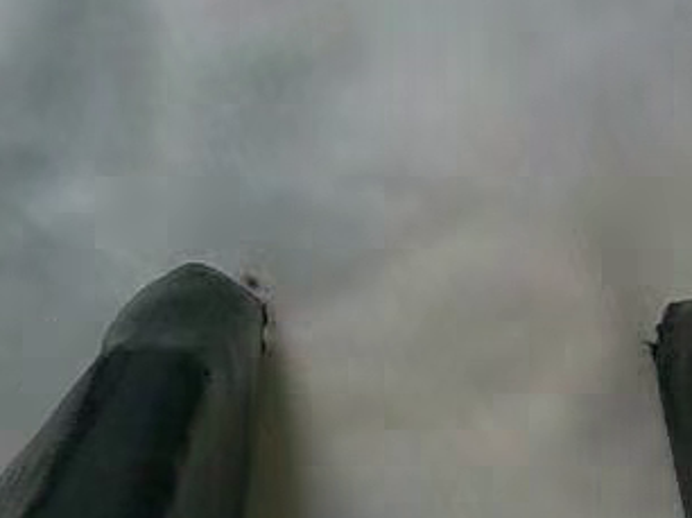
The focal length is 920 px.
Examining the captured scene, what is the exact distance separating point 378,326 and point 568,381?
2.2cm

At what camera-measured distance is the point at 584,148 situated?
107 millimetres

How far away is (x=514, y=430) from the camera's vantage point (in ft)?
0.33

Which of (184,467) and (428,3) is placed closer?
(184,467)

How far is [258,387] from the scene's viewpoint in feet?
0.34

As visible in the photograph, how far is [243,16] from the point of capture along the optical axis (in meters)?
0.11

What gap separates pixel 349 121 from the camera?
108 millimetres

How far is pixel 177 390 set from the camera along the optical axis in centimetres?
7.3

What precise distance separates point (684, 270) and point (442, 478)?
0.04 metres

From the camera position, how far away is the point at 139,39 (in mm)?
114

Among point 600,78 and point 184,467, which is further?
point 600,78

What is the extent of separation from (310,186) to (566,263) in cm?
3.1

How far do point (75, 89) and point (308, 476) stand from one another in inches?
2.20

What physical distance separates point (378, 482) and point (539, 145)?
0.04m

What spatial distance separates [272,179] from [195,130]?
11 millimetres

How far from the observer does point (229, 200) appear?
11.1cm

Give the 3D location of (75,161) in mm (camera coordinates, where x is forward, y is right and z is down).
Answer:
(117, -34, -12)

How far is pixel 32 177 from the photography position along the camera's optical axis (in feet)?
0.39

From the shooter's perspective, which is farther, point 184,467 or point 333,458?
point 333,458

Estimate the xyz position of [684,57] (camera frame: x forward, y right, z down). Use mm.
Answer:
(112, 42, -25)

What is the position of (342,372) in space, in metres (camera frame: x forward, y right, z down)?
(0.104, 0.000, 0.013)
